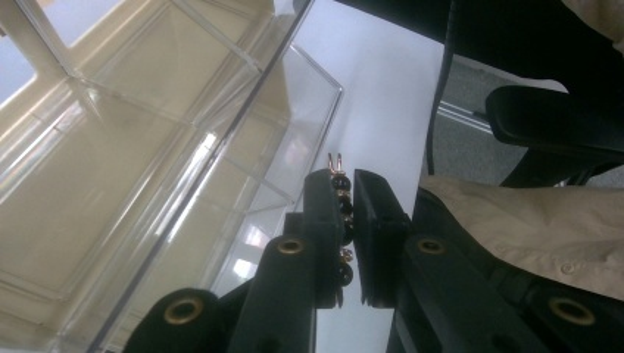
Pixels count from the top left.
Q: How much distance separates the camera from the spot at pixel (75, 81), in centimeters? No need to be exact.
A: I'd estimate 20 cm.
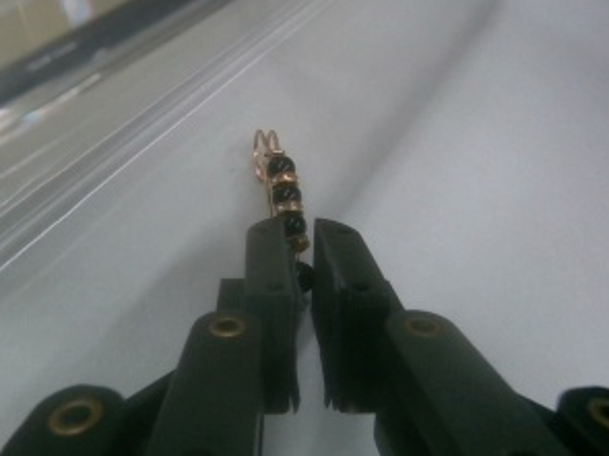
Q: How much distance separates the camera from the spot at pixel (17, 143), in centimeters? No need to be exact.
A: I'd estimate 11 cm.
